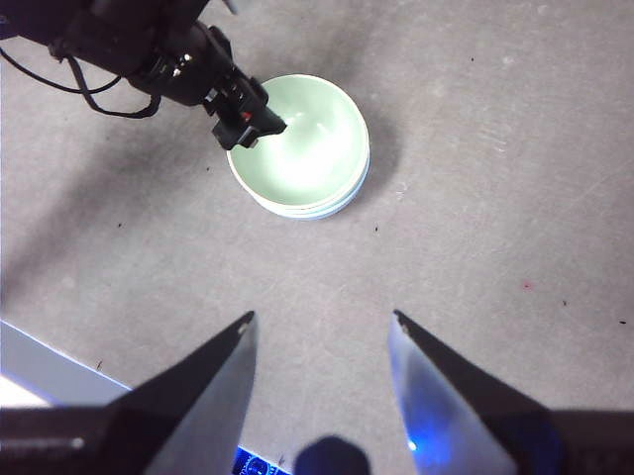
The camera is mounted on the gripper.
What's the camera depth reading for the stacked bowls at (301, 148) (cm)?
Around 50.3 cm.
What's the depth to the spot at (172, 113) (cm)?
Estimated at 56.2 cm.
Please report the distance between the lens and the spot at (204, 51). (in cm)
Roughly 33.4 cm from the viewpoint.
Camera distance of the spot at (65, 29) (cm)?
27.6 cm from the camera.
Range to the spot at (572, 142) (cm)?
It's 48.1 cm away.
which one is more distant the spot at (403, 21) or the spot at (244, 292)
The spot at (403, 21), by depth.
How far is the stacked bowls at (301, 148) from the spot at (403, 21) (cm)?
Looks like 21.8 cm.
